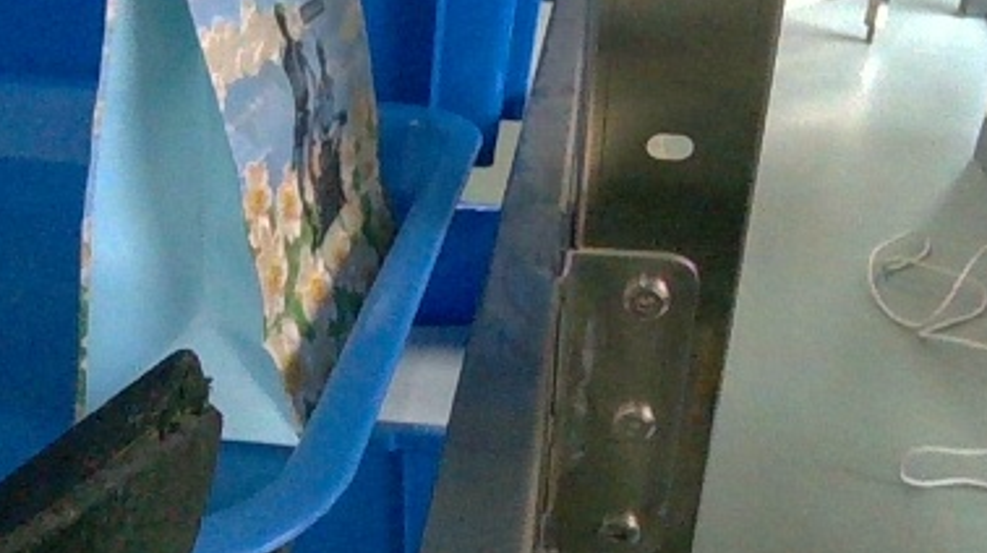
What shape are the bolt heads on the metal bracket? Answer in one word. Round
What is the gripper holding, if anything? The gripper doesn't appear to be holding anything, though only part of a dark jaw is visible at the lower left.
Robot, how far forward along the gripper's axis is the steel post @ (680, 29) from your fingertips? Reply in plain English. The fingertips would draw even with the steel post @ (680, 29) after a forward move of 16.8 cm.
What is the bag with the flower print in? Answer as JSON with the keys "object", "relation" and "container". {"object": "bag with flower print", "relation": "in", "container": "blue bin"}
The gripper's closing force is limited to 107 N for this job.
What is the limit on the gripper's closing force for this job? The gripper's closing force is limited to 107 N.
